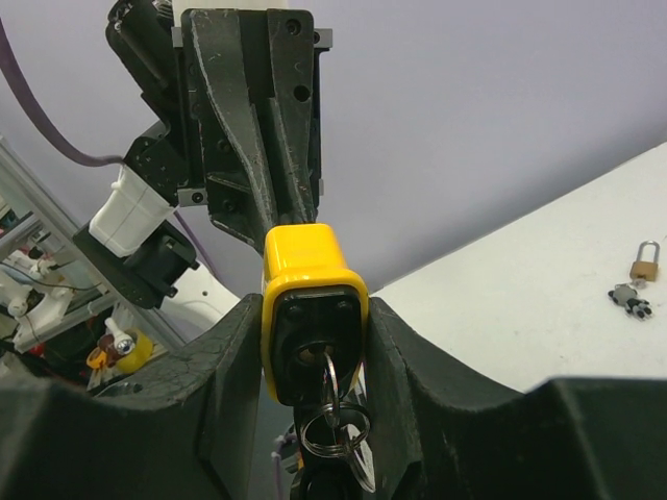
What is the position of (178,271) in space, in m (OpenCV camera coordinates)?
(-0.188, 0.026, 0.545)

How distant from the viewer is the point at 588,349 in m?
0.601

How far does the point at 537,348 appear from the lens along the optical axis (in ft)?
2.081

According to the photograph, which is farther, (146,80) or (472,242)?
(472,242)

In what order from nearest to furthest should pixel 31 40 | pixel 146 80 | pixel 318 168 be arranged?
pixel 318 168 < pixel 146 80 < pixel 31 40

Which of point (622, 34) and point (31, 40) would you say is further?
point (622, 34)

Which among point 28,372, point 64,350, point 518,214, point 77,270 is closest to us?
point 518,214

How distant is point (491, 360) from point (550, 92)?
1.543ft

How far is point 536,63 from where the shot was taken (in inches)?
29.33

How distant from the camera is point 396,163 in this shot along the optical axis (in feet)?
2.564

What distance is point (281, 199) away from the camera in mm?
183

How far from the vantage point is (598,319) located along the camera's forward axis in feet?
2.060

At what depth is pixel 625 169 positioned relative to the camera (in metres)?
0.826

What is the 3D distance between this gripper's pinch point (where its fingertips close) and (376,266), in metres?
0.741

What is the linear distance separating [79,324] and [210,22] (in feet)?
4.390

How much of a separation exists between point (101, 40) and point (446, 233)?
0.650m

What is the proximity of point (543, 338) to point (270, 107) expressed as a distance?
22.74 inches

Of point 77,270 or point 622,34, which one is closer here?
point 622,34

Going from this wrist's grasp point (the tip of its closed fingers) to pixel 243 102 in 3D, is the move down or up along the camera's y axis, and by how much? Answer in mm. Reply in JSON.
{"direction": "up", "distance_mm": 81}

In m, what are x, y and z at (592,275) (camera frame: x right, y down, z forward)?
(0.389, 0.038, 0.684)

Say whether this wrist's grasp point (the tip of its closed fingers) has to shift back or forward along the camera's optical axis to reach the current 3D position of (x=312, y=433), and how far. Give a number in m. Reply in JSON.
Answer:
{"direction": "back", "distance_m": 0.022}

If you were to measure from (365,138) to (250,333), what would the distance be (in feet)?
2.191

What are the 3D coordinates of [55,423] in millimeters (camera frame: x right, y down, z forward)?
(-22, 14, 35)

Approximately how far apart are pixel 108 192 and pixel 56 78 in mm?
170

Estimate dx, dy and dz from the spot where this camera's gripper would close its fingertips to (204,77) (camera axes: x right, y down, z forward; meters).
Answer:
(-0.049, -0.093, 0.045)

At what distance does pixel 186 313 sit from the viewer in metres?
0.554

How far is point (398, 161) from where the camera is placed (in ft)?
2.561
